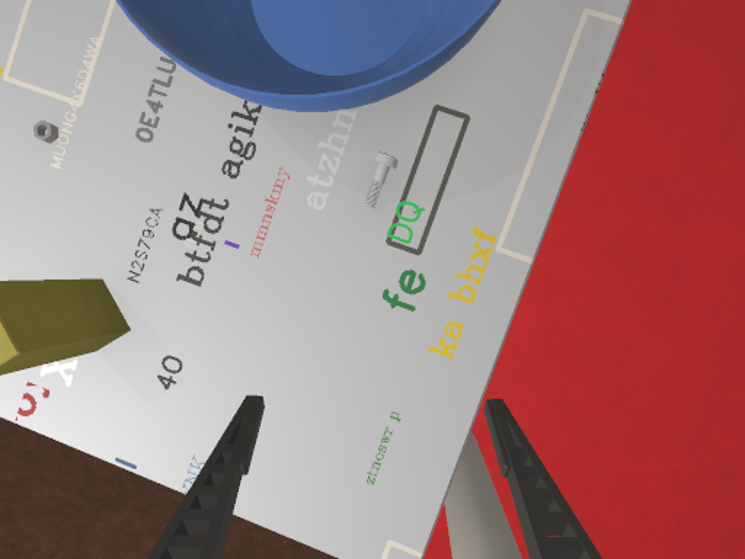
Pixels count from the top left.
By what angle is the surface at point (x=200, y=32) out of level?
About 56 degrees
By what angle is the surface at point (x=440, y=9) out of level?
About 44 degrees
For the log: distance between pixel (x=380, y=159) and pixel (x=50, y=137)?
About 23.4 cm
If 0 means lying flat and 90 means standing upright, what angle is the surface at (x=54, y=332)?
About 90 degrees
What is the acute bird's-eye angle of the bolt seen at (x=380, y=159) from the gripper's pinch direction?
About 70 degrees
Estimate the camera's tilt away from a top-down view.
About 5 degrees
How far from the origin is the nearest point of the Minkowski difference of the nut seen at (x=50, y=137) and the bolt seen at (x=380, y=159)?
About 22.5 cm
